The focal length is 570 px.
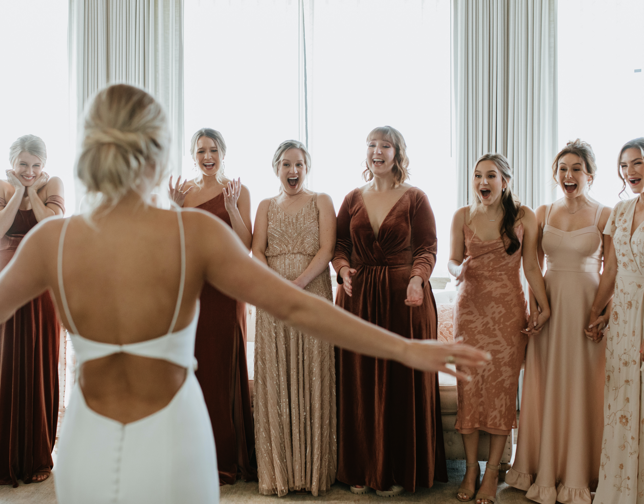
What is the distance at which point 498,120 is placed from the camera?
4406 millimetres

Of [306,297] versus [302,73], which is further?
[302,73]

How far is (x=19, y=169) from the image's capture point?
120 inches

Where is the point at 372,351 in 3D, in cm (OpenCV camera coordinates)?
(9, 18, 101)

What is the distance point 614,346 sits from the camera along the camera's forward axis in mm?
2528

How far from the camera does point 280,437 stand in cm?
286

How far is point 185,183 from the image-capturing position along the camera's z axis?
10.3 ft

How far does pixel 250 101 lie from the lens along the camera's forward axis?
4859 mm

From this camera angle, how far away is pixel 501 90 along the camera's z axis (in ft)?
14.5

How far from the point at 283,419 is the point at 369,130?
2657 millimetres

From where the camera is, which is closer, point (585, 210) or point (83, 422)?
point (83, 422)

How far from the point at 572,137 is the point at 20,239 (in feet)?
12.6

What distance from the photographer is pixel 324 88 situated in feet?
15.7

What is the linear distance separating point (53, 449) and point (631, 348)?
10.9 ft

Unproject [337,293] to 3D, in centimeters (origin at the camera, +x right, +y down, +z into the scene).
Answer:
(8, 22, 301)

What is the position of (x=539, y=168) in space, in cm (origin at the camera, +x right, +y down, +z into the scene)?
(166, -64, 436)

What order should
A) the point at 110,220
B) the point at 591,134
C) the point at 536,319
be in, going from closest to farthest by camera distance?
the point at 110,220
the point at 536,319
the point at 591,134

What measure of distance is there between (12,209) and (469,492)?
9.01 feet

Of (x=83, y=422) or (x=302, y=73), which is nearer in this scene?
(x=83, y=422)

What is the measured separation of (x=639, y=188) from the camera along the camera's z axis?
250cm

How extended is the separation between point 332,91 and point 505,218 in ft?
7.84

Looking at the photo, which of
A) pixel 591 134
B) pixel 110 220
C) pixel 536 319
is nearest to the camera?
pixel 110 220

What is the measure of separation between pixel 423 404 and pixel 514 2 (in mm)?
3245
